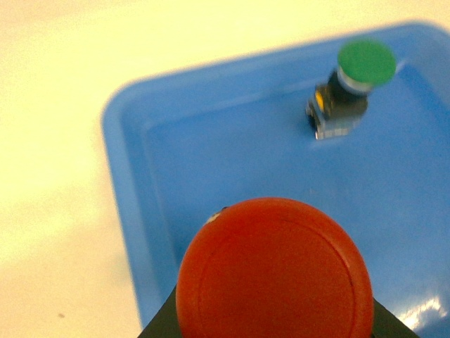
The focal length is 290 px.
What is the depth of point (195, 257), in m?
0.067
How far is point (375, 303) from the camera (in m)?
0.070
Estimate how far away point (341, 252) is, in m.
0.064
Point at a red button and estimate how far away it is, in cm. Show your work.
Location: (272, 269)
Edges: (181, 267), (365, 267)
Size in the image = 365 - 181 = 184 px
Physical size ≈ 4.3 cm
Distance = focal length · physical size / size in the image = 290 · 4.3 / 184 = 6.8 cm
